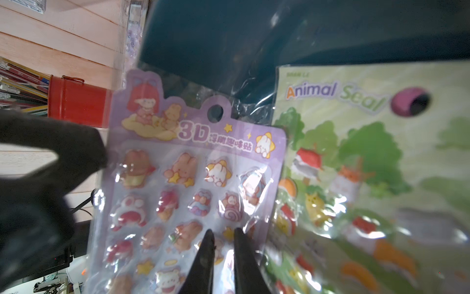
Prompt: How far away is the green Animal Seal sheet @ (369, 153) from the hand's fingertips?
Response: 0.079 meters

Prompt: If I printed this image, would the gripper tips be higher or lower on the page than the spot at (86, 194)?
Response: lower

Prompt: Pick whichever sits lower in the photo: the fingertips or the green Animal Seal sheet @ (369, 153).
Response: the fingertips

